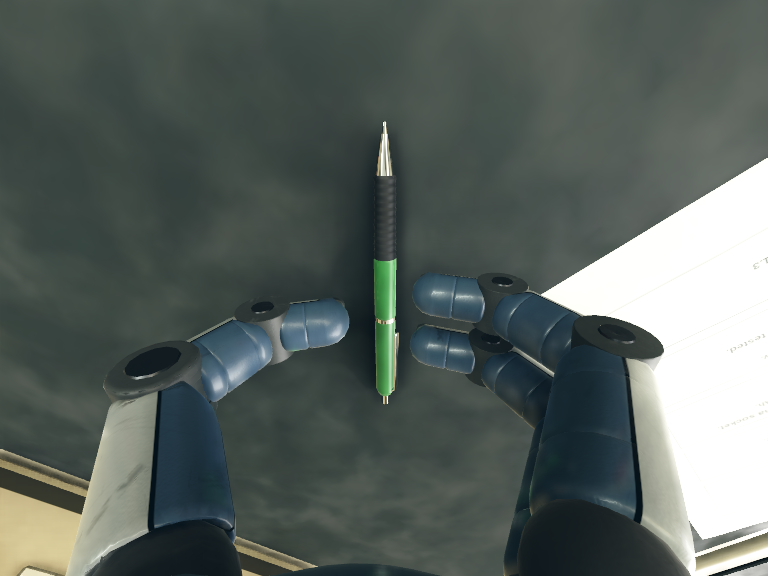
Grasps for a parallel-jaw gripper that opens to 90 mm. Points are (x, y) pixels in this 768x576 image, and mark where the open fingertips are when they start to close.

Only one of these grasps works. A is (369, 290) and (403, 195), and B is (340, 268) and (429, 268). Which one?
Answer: B

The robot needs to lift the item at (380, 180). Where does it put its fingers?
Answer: [[352, 283], [417, 281]]

